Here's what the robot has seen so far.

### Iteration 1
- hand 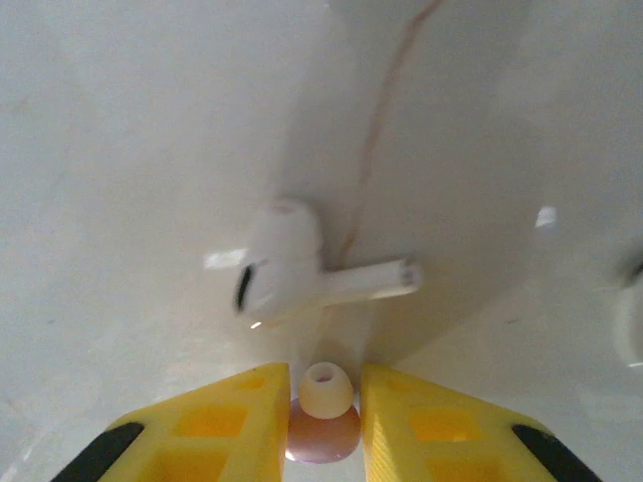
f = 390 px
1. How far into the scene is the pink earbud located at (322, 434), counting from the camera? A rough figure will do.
roughly 9cm

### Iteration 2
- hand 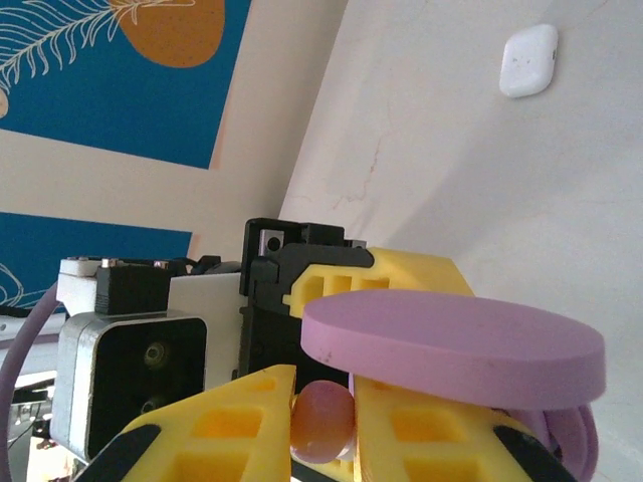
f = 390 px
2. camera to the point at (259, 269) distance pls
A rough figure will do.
roughly 15cm
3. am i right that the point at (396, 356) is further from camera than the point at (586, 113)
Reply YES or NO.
NO
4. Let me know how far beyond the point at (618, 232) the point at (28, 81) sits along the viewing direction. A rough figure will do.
roughly 23cm
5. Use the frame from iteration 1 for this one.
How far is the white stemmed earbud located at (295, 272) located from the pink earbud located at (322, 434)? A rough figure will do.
roughly 4cm

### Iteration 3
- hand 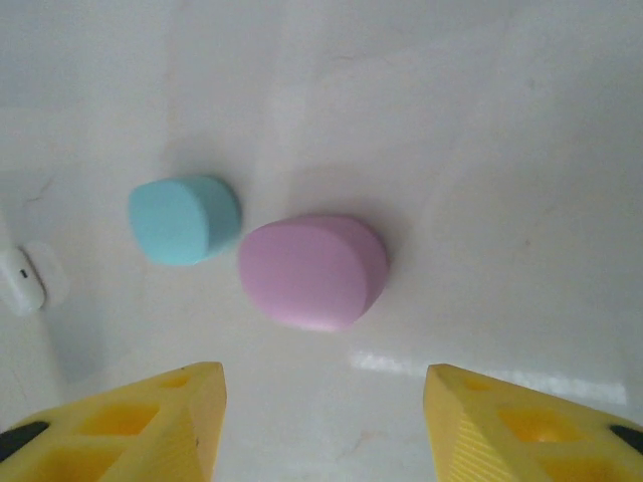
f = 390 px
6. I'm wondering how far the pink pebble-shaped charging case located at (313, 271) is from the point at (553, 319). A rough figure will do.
roughly 8cm
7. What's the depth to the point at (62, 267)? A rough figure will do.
roughly 32cm
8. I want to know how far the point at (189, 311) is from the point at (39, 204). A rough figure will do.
roughly 17cm

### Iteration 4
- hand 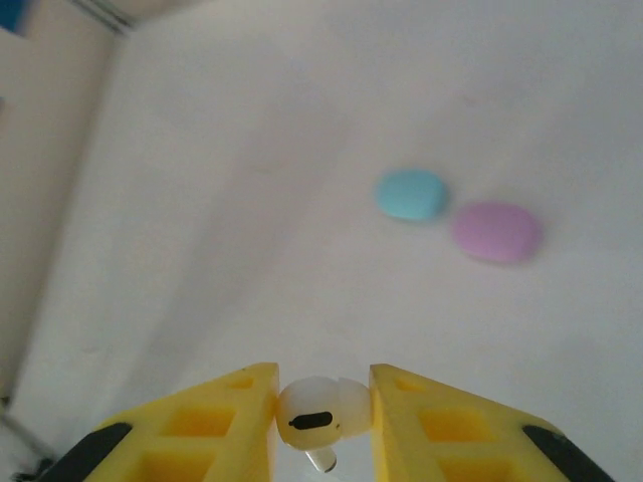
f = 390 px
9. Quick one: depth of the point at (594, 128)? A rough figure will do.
roughly 29cm
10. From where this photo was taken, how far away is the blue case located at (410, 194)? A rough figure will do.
roughly 32cm

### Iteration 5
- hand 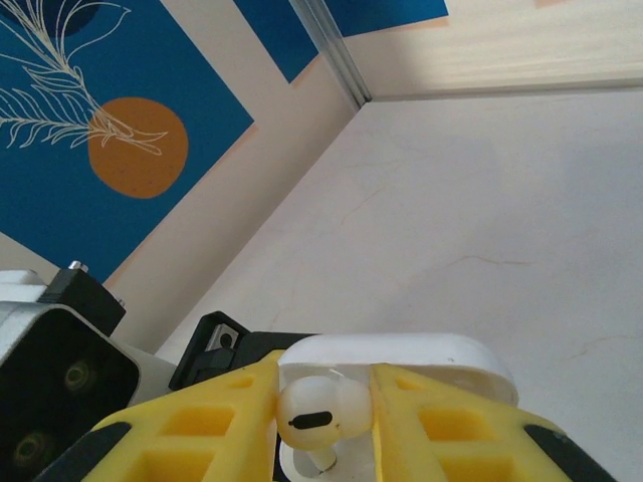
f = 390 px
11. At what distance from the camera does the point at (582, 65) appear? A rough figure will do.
roughly 54cm
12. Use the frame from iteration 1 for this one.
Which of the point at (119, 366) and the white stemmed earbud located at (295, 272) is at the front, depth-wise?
the white stemmed earbud located at (295, 272)
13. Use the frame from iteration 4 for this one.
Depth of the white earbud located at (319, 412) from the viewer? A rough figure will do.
roughly 8cm

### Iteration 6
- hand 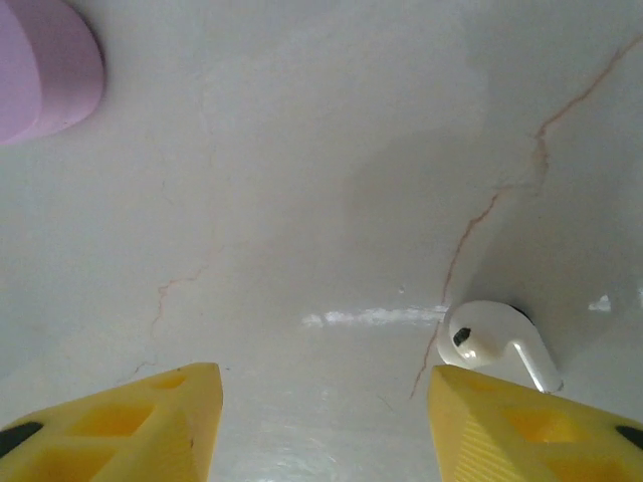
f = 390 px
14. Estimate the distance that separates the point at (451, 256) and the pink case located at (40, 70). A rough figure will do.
roughly 12cm
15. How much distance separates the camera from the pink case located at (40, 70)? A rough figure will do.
roughly 10cm
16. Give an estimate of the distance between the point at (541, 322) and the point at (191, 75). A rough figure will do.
roughly 12cm
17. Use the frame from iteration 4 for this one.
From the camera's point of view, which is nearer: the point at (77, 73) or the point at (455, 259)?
the point at (455, 259)
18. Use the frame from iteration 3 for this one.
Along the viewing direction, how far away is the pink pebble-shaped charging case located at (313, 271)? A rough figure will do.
roughly 14cm
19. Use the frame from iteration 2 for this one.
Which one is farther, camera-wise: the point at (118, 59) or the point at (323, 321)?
the point at (118, 59)
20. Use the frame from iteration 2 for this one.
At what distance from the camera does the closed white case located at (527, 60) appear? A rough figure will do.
roughly 34cm
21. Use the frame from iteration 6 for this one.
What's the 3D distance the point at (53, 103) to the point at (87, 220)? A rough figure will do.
roughly 6cm
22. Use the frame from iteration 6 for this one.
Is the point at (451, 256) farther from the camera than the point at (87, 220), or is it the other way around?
the point at (87, 220)
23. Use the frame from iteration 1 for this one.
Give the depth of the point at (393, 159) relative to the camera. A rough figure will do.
roughly 6cm
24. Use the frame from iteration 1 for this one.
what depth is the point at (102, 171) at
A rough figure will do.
roughly 8cm
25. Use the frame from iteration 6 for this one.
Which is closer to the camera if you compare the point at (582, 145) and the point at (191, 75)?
the point at (582, 145)
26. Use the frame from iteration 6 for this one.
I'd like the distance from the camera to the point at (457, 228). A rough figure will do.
roughly 10cm
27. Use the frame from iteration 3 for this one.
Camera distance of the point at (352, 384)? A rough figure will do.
roughly 18cm
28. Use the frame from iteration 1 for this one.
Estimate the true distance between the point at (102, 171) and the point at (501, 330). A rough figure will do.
roughly 9cm
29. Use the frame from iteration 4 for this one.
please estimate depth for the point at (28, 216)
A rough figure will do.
roughly 69cm
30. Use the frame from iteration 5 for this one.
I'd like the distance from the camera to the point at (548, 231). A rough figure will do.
roughly 43cm
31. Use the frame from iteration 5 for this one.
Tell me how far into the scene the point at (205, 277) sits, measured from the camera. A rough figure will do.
roughly 77cm
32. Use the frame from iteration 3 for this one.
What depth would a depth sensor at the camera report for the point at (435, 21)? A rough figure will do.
roughly 12cm
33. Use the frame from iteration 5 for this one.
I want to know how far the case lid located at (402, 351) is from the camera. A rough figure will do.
roughly 9cm
